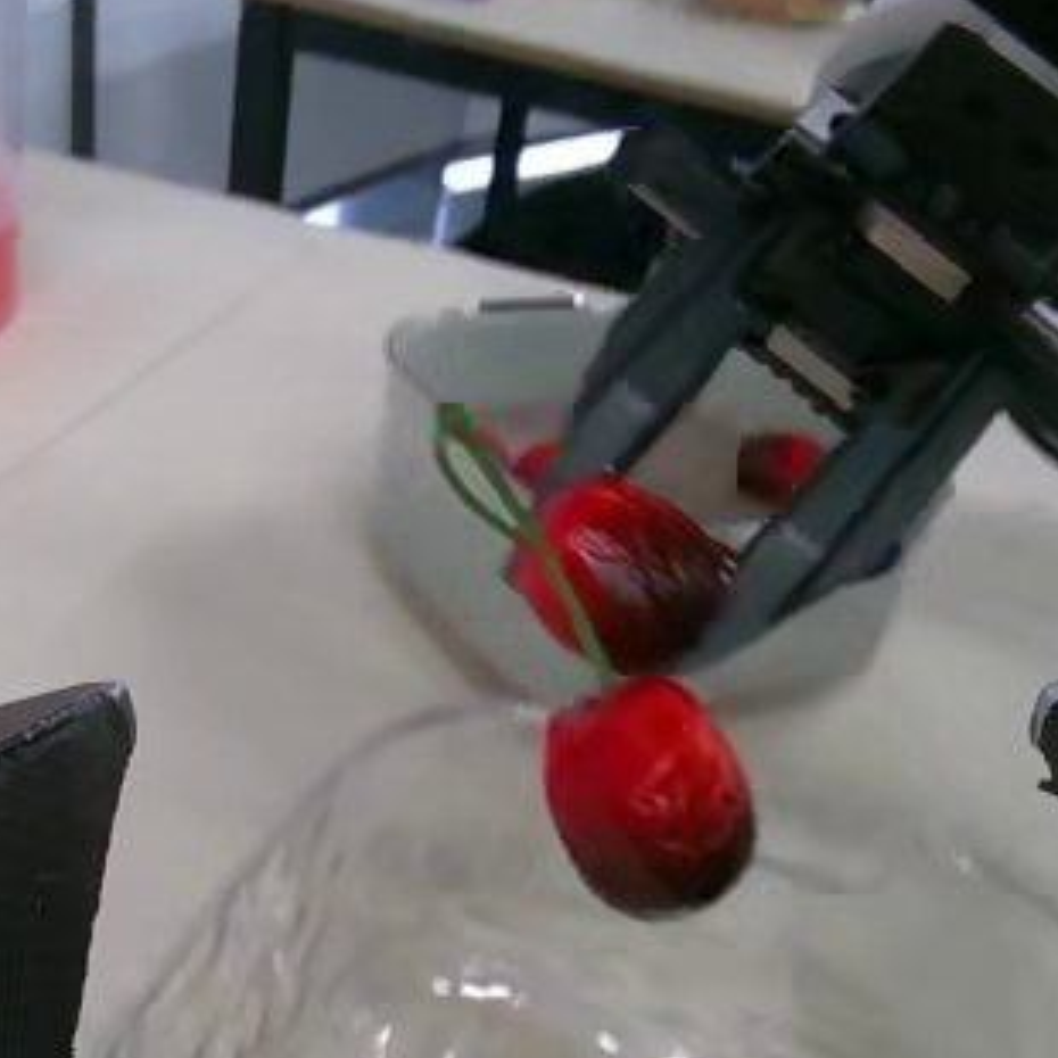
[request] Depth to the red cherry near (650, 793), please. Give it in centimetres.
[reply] Around 15.3 centimetres.
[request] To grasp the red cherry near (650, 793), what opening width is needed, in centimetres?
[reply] Roughly 2.2 centimetres.
